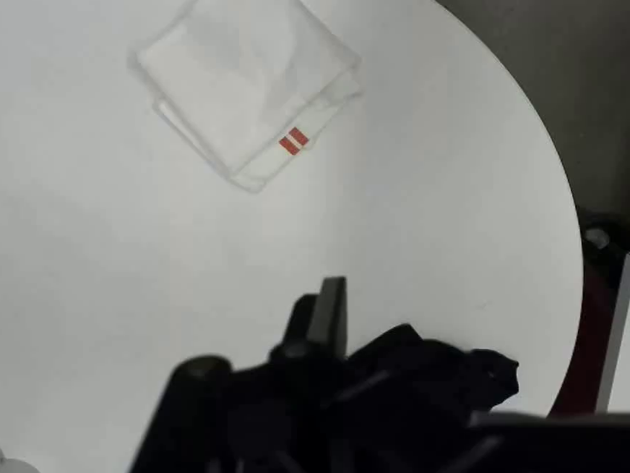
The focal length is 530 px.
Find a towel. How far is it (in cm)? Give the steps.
Location: (246, 70)
Edges: (184, 136), (309, 11)
Apparent size = sqrt((309 - 184)^2 + (136 - 11)^2) = 177 px
Physical size ≈ 18.3 cm
Depth = focal length * physical size / apparent size = 530 * 18.3 / 177 = 54.8 cm
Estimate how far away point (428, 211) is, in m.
0.608
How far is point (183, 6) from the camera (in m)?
0.514
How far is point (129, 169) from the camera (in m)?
0.562
